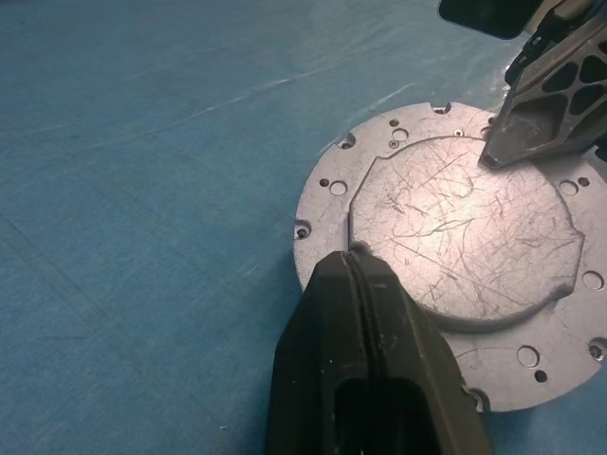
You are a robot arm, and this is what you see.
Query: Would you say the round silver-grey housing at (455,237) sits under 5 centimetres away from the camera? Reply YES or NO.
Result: NO
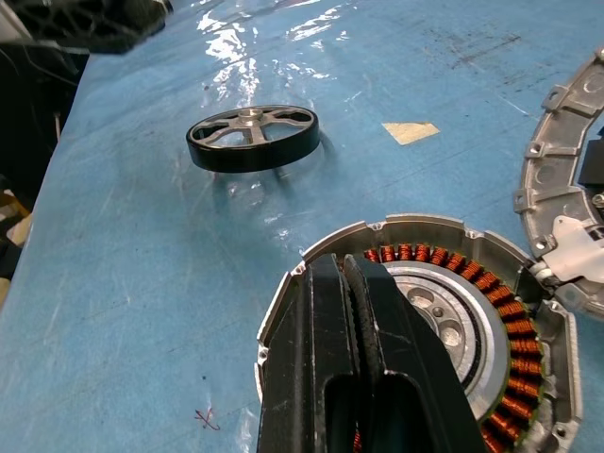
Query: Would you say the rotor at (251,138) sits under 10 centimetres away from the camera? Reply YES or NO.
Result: NO
